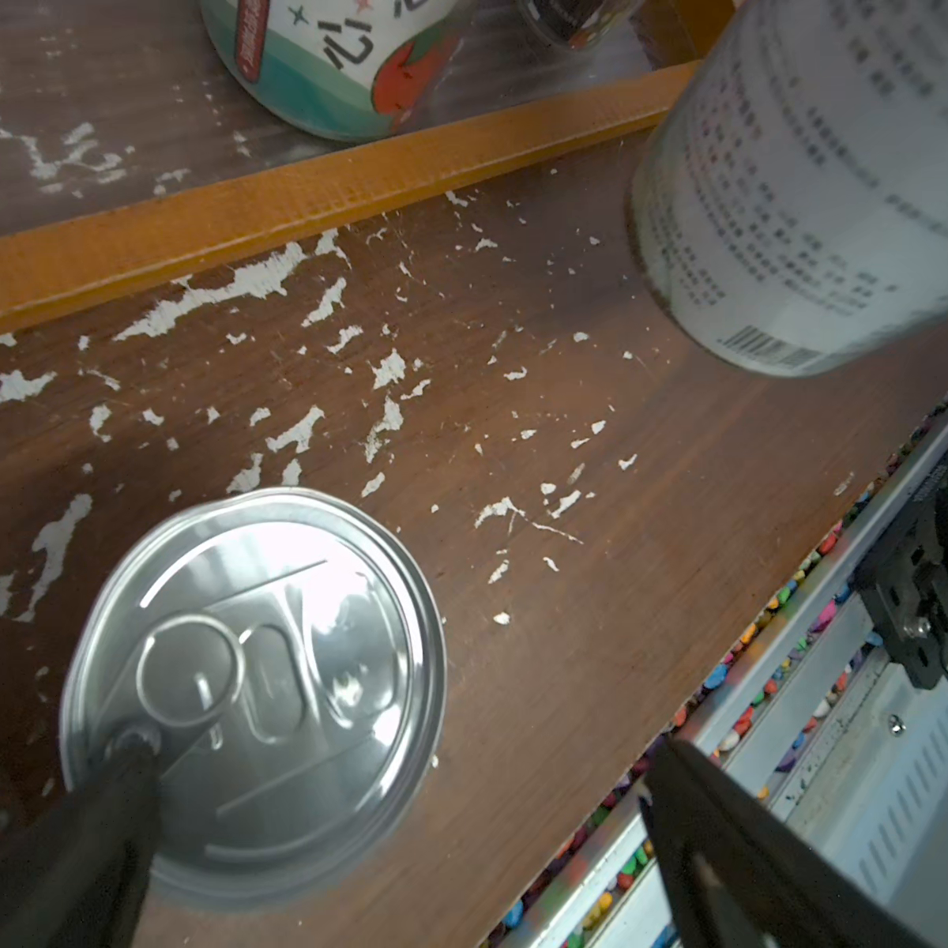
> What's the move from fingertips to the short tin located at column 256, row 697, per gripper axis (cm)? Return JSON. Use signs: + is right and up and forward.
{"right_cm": -2.8, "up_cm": 0.3, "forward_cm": 1.2}
